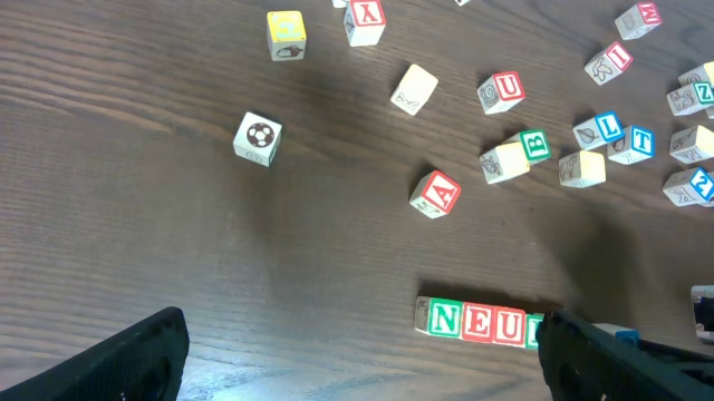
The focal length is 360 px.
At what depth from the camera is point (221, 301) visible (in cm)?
28.7

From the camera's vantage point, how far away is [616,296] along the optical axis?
0.376 metres

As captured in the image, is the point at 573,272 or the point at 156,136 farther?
the point at 573,272

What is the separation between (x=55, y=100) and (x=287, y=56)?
0.629ft

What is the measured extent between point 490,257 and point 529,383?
0.121 m

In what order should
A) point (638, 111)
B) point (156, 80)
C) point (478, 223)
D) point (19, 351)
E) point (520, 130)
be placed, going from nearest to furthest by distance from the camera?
point (19, 351) < point (156, 80) < point (478, 223) < point (520, 130) < point (638, 111)

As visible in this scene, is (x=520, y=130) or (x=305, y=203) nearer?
(x=305, y=203)

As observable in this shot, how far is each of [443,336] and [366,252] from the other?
95mm

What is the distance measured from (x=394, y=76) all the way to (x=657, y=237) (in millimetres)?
347

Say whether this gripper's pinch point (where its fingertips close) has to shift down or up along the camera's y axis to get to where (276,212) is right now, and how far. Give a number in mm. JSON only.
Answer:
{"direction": "up", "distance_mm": 24}

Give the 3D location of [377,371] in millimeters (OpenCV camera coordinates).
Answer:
(15, 144, 305)

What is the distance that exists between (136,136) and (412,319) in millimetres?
281

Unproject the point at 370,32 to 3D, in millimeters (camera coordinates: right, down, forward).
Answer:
(11, -162, 346)

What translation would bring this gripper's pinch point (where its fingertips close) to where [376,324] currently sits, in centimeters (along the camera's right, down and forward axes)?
(1.6, 7.3, 21.7)

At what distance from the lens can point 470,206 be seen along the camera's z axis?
356mm

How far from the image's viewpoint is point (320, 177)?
0.327 m

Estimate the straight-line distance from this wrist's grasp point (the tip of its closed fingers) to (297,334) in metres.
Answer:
0.220

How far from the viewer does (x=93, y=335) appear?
0.859ft

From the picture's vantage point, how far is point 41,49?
11.58 inches

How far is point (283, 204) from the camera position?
1.031 feet

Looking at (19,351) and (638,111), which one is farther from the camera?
(638,111)

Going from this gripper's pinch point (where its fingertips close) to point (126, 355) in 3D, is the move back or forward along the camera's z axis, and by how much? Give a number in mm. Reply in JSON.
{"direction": "back", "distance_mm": 21}

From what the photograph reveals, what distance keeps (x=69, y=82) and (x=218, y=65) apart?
0.117 meters

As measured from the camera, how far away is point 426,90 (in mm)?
337

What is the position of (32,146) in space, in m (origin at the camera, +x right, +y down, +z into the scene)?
(-0.253, -0.042, 0.278)

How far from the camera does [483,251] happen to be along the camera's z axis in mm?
351

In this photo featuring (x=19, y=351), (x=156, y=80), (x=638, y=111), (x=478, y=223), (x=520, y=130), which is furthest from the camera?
(x=638, y=111)
